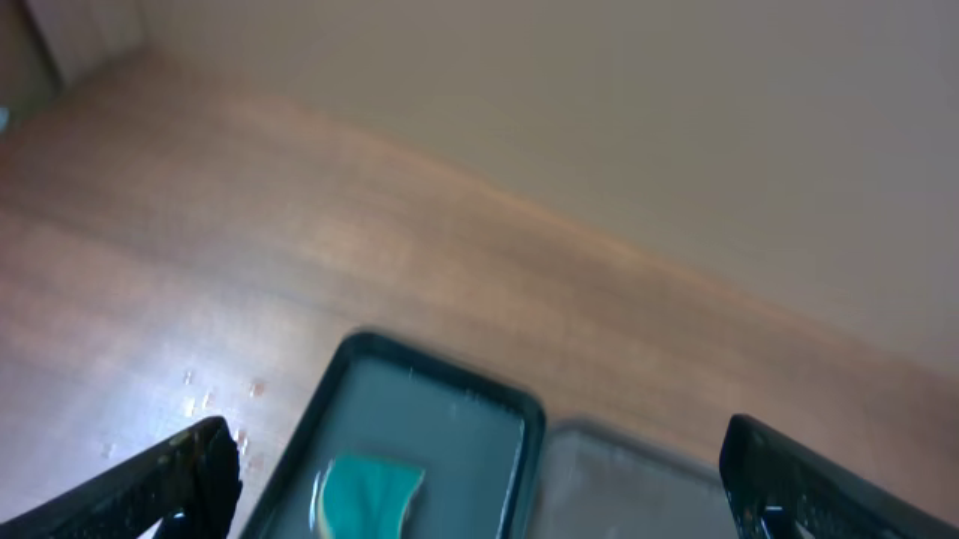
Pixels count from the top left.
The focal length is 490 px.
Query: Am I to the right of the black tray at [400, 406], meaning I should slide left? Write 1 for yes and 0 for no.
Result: 1
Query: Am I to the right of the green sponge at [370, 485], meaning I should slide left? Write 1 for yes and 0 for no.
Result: 1
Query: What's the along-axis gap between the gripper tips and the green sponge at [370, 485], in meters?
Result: 0.178 meters.
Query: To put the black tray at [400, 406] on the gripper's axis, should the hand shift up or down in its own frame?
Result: Down.
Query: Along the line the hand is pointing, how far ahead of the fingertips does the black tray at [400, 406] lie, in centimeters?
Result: 25.8 centimeters.
